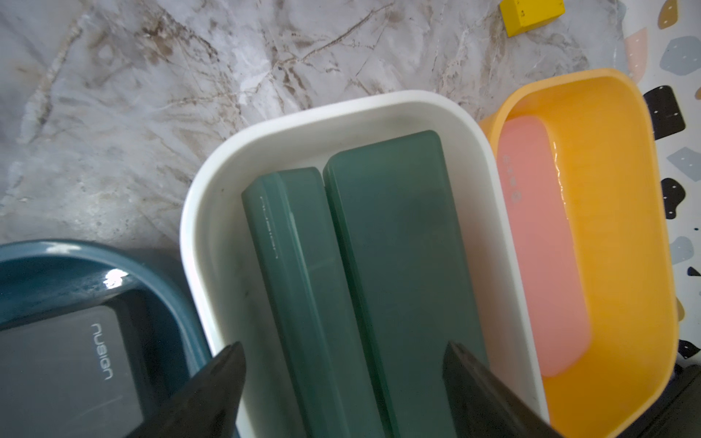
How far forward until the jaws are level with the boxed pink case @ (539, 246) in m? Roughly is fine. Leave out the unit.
0.12
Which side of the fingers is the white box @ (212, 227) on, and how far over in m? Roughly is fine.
0.06 left
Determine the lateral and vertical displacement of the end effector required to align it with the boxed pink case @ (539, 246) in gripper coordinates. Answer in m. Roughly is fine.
0.17 right, 0.03 down
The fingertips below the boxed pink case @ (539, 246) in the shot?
yes
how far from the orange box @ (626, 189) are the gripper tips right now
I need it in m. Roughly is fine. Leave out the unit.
0.27
